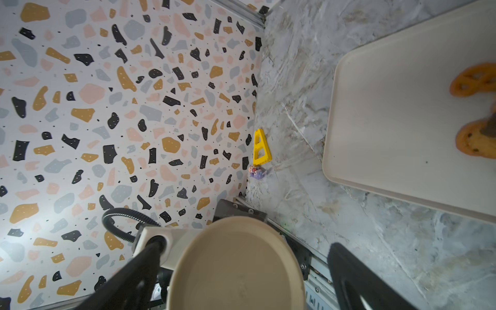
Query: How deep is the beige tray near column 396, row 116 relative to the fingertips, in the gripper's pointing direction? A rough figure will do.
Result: Around 24 cm forward.
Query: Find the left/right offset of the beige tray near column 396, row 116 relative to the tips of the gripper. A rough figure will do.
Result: Around 27 cm to the right.
